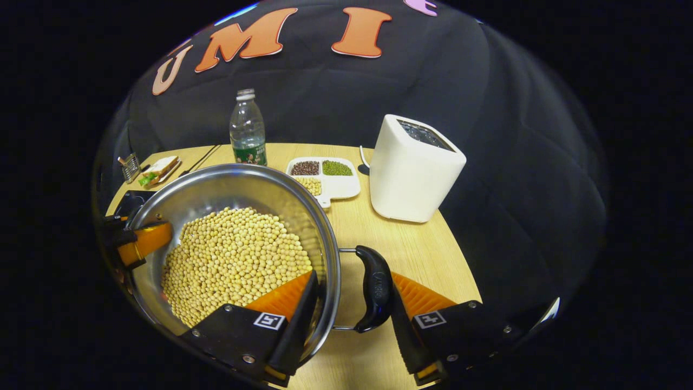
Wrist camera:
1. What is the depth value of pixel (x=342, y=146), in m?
0.546 meters.
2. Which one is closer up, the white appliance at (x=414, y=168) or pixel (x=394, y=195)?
The white appliance at (x=414, y=168).
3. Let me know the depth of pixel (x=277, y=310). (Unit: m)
0.076 meters.
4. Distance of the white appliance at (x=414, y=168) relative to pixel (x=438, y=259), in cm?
17.7 centimeters.
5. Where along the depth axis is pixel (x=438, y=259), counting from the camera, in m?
0.248 meters.
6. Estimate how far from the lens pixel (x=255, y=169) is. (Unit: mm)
191 millimeters.
